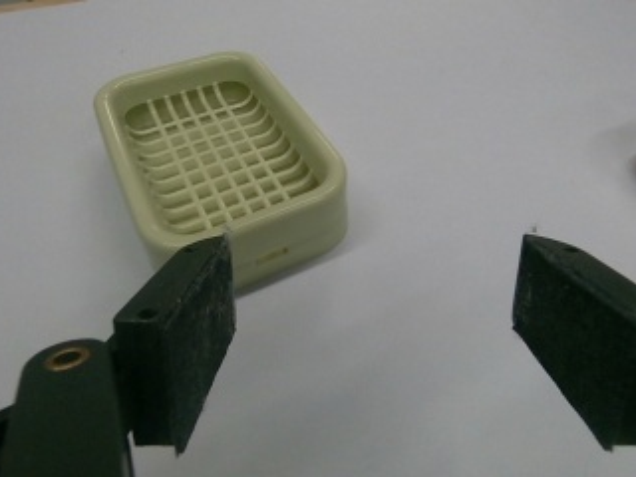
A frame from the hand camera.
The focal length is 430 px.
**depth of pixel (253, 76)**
The camera is 221 mm from pixel (253, 76).

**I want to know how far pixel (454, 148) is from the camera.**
Somewhere near 231 mm.

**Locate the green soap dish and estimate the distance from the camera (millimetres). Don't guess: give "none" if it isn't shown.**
(219, 161), 199 mm

